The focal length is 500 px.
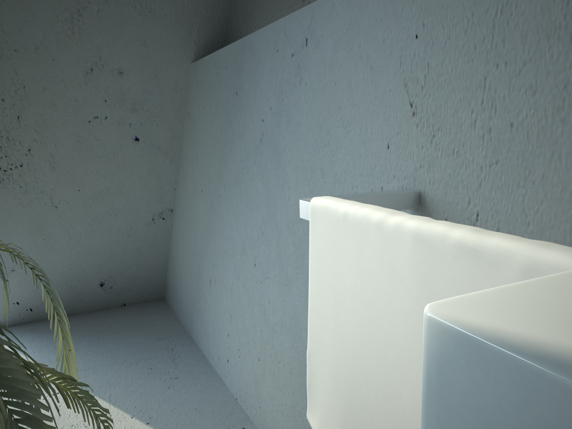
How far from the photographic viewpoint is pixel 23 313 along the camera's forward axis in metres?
2.56

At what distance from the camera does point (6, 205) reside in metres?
2.05

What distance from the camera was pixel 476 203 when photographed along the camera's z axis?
69cm

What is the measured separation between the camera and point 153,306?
2.80 meters

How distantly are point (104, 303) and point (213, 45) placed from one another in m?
1.61

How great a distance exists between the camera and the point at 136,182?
7.28 feet

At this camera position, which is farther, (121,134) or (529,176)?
(121,134)

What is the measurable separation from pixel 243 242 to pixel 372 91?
814 mm

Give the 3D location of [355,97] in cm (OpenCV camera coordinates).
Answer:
(13, -22, 93)

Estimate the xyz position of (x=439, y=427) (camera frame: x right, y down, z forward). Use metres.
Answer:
(0.06, 0.08, 0.20)

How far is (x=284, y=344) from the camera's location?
4.45ft

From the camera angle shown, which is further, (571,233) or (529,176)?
(529,176)

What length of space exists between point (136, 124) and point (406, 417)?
174cm

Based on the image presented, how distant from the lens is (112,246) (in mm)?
2451

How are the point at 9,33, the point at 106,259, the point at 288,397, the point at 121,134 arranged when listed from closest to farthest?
the point at 288,397 → the point at 9,33 → the point at 121,134 → the point at 106,259

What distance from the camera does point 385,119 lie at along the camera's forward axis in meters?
0.85

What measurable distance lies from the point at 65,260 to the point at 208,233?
35.8 inches

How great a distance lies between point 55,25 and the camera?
1624 millimetres

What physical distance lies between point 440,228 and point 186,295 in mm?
2049

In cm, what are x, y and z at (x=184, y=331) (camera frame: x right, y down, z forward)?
(-50, 58, 244)

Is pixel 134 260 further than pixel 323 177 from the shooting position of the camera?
Yes

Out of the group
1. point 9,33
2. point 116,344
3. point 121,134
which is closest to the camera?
point 9,33

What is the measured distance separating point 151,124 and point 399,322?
1711 millimetres
